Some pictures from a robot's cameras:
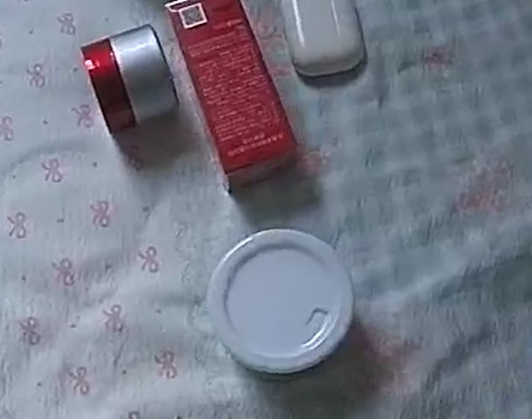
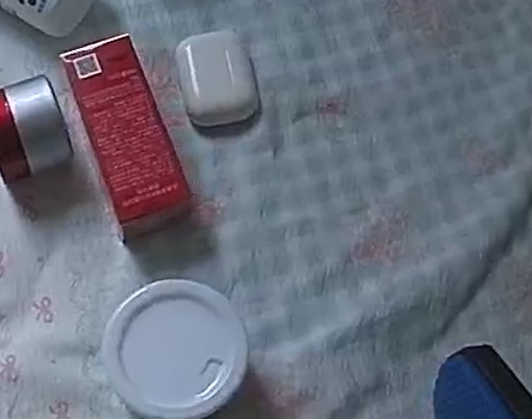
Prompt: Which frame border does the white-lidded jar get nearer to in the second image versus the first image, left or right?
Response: left

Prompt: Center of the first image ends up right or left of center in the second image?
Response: left

